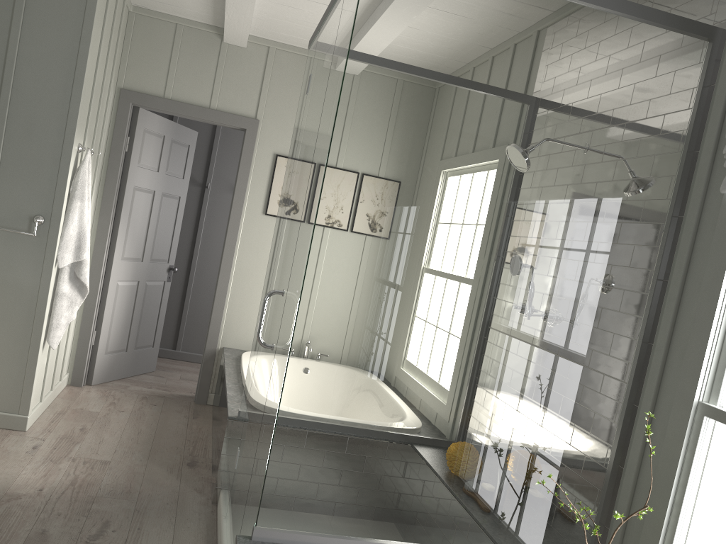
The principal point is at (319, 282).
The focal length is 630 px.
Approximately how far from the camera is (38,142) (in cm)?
348

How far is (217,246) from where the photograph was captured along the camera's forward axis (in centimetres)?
601

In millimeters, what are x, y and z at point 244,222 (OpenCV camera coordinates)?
(-559, -446, 4727)

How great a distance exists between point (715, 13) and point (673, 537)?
5.59ft

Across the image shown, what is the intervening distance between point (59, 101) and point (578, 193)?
2.79 meters

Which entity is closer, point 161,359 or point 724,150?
point 724,150

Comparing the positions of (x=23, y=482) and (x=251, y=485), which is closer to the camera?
(x=251, y=485)

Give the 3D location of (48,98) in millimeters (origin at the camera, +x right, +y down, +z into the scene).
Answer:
(-1496, -1018, 3468)

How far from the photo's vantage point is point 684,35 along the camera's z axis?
2046mm

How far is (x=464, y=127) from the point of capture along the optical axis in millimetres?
1957

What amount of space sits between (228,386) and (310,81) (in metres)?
1.86

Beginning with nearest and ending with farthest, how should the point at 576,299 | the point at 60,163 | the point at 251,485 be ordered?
the point at 576,299 < the point at 251,485 < the point at 60,163

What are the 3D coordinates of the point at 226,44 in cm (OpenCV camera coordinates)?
(-67, -173, 457)

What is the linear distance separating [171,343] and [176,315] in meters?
0.27

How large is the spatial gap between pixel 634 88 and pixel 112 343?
13.1ft

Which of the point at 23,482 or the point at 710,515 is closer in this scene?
the point at 710,515

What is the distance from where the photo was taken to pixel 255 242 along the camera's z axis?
15.6 feet

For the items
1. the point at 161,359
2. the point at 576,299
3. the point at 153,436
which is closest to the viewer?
the point at 576,299

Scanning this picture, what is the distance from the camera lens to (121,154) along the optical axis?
178 inches

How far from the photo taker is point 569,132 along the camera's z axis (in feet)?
6.62

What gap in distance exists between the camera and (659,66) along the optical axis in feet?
6.70

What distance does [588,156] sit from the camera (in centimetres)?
204

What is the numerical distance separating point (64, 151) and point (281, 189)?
1675 mm
